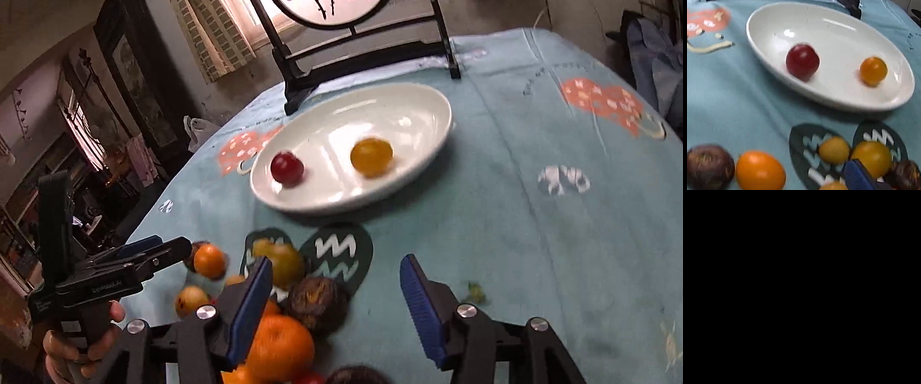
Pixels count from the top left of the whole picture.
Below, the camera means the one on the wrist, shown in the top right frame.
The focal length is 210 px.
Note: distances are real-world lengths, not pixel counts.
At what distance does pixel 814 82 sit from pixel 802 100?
0.032 meters

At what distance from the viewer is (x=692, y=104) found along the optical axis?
7.41 inches

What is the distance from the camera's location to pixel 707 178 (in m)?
0.130

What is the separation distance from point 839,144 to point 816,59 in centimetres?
10.1

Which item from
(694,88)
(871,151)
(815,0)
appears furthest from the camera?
(815,0)

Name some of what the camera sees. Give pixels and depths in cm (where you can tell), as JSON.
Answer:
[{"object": "white plate", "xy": [835, 97]}, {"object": "dark brown fruit", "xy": [708, 169], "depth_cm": 13.4}, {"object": "small orange-yellow fruit", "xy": [873, 70], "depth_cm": 27.5}, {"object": "red fruit", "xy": [802, 62], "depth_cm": 23.1}]

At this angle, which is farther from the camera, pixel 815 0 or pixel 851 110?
pixel 815 0

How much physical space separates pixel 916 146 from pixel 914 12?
50.34 inches

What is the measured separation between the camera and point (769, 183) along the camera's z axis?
141 millimetres

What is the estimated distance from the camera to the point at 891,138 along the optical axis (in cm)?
23.9

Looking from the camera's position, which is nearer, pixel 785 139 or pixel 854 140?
pixel 785 139

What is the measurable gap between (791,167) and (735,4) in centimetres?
32.4

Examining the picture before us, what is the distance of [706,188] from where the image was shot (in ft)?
0.421

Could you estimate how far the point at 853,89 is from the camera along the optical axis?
0.273 m

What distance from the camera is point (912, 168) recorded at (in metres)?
0.188

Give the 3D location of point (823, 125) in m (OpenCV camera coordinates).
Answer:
(0.021, 0.031, 0.223)

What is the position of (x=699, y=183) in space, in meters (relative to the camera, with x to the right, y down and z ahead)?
(-0.072, 0.063, 0.128)

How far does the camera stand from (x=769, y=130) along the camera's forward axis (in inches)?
7.73
